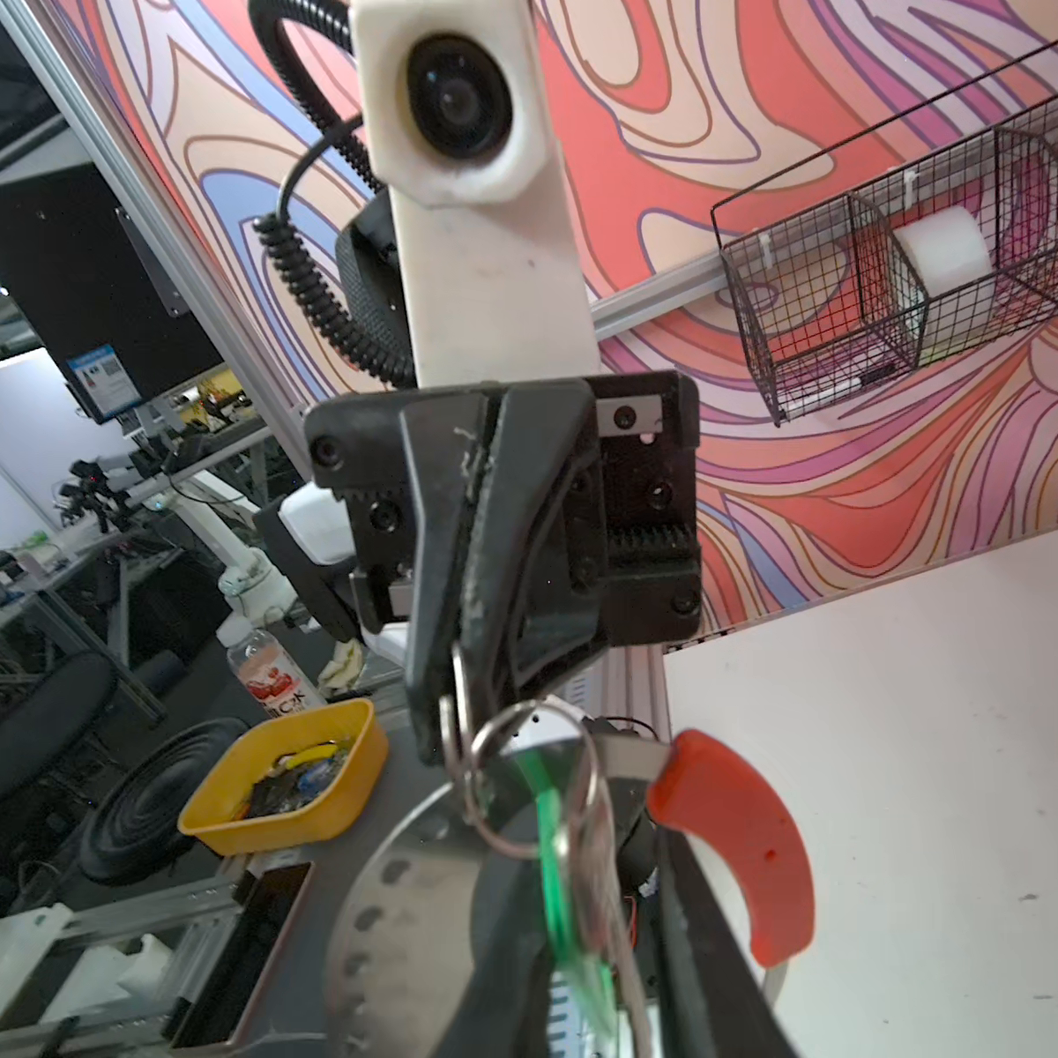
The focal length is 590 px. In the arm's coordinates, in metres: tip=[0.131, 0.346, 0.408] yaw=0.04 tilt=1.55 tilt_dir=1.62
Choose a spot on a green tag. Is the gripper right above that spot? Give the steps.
Green tag: pixel (558, 888)
Spot straight below the gripper: (588, 867)
Error right in the image ≈ 0.001 m
Error up in the image ≈ -0.013 m
Image right, in the arm's axes = (cos(yaw), sin(yaw)) = (cos(0.04), sin(0.04)) = (0.999, 0.040)
Image up, in the arm's axes = (-sin(yaw), cos(yaw)) = (-0.040, 0.999)
Move = error right × image right + error up × image up = 0.001 × (0.999, 0.040) + (-0.013) × (-0.040, 0.999) = (0.002, -0.013) m
Goal = tip + move = (0.131, 0.346) + (0.002, -0.013) = (0.133, 0.333) m
Distance to move = √(0.002² + (-0.013)²) = 0.013 m
Lined up (within 0.02 m)? 0.013 < 0.02, so yes
